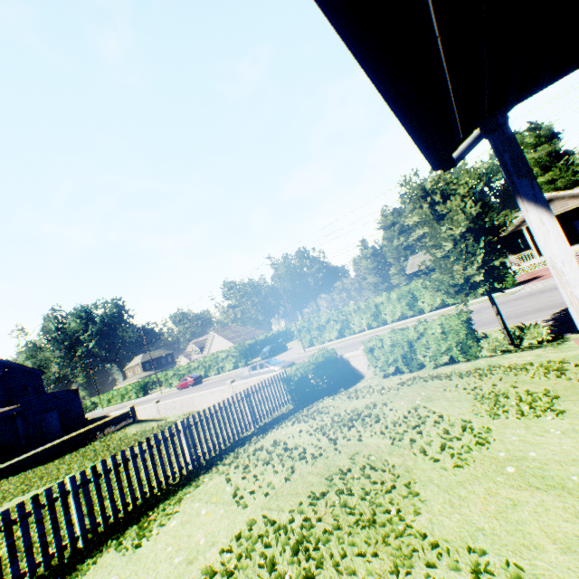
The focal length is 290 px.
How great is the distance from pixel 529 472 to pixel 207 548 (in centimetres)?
444

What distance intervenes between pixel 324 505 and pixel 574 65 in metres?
5.70

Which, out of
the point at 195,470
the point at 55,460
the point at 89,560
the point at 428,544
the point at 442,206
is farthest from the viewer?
the point at 55,460

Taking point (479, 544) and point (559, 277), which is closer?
point (559, 277)

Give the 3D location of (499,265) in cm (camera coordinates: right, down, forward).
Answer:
(661, -75, 909)

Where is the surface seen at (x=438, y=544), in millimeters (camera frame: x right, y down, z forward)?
(1658, 2837, 3225)

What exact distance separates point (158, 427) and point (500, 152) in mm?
21852

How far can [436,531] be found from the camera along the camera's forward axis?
3.43 m

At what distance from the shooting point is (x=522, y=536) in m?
3.01

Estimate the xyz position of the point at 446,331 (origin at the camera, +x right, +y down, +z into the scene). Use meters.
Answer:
(5.86, 1.57, 10.80)

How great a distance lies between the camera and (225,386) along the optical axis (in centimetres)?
1952

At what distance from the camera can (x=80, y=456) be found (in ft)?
52.7

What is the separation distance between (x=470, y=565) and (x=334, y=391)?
30.7 ft

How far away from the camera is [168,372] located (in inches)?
2019

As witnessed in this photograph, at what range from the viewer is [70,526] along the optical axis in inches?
207

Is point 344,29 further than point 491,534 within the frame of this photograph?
No

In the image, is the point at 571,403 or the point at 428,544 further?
the point at 571,403

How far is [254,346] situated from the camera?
180 ft

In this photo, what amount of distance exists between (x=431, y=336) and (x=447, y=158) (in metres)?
9.14

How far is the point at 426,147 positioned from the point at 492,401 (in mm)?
5678

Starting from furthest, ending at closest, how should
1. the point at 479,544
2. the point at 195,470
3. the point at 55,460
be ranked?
the point at 55,460, the point at 195,470, the point at 479,544

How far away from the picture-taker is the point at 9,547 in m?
4.62

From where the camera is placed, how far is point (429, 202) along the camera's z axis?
10.4m
